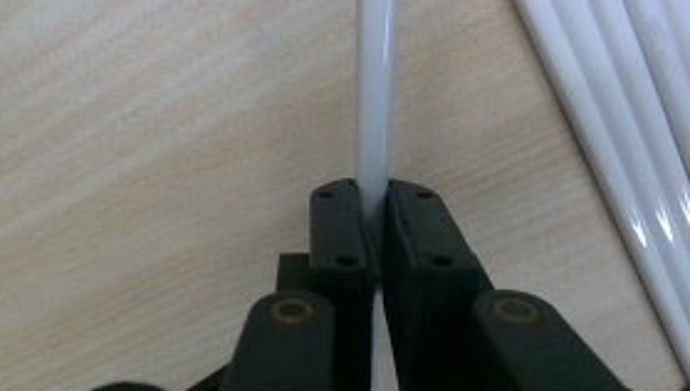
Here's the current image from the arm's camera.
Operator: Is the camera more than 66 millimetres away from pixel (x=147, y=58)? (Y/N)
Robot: Y
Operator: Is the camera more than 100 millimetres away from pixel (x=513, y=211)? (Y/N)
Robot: Y
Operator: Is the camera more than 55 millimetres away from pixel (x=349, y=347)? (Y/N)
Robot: Y
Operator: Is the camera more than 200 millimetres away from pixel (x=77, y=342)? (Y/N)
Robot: N
